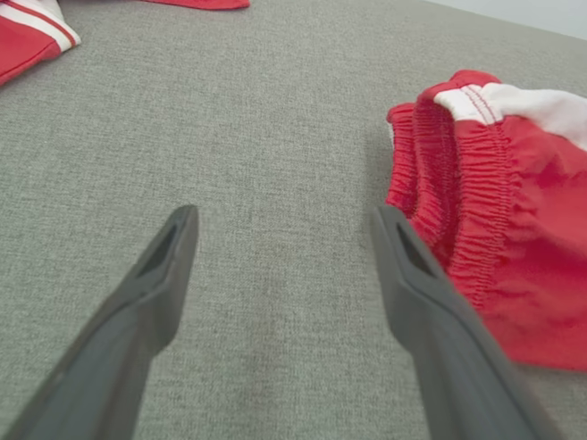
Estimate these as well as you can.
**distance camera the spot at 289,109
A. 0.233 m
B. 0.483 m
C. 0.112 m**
A

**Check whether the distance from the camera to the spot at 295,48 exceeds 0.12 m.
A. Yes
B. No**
A

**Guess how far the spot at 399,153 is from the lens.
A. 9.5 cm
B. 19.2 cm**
B

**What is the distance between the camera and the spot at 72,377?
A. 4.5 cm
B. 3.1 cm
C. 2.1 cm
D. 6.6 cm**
D

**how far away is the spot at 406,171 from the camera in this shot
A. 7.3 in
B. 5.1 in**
A

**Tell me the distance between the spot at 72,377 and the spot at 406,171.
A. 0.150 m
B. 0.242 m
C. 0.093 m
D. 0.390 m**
A

